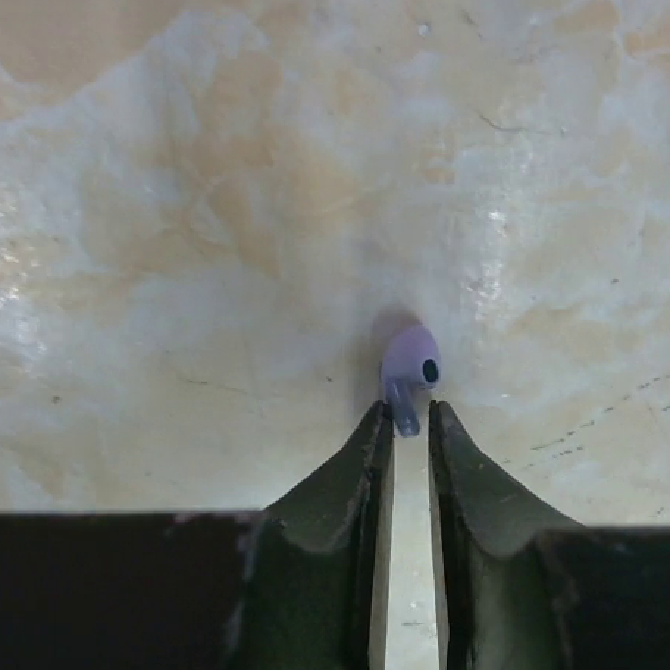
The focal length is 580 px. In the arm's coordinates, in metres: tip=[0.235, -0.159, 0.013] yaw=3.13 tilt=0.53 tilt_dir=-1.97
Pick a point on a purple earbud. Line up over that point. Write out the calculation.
Purple earbud: at (410, 363)
Going straight down, the gripper lands at: (412, 415)
Offset right in the picture ≈ 0.001 m
Offset up in the picture ≈ 0.014 m
Picture right, in the arm's axes = (cos(yaw), sin(yaw)) = (cos(3.13), sin(3.13)) = (-1.000, 0.012)
Picture up, in the arm's axes = (-sin(yaw), cos(yaw)) = (-0.012, -1.000)
Move = offset right × picture right + offset up × picture up = 0.001 × (-1.000, 0.012) + 0.014 × (-0.012, -1.000) = (-0.001, -0.014) m
Goal = tip + move = (0.235, -0.159) + (-0.001, -0.014) = (0.234, -0.173) m
Length of the move = √((-0.001)² + (-0.014)²) = 0.014 m
Already lined up (within 0.02 m)? 0.014 < 0.02, so yes
